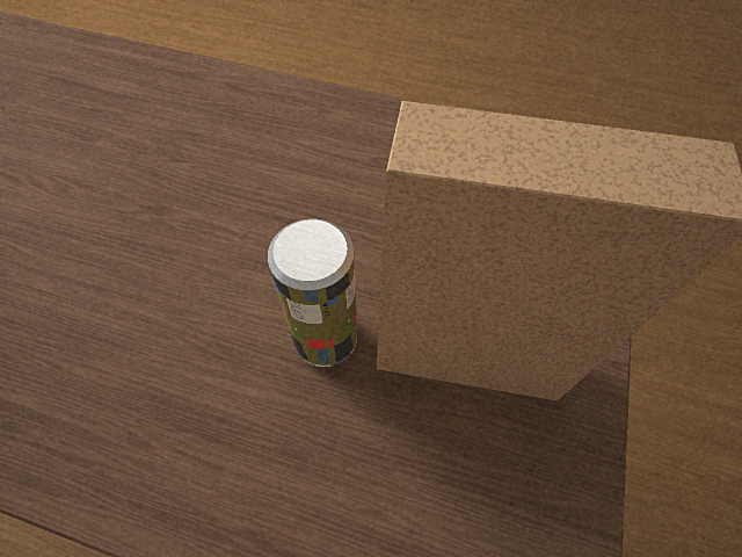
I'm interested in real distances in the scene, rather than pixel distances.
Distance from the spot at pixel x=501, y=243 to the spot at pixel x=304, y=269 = 118 mm
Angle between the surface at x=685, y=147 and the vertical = 90°
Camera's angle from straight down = 31°
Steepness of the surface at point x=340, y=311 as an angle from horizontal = 90°
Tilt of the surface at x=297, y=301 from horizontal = 90°
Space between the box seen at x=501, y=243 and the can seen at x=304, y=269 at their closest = 20 mm
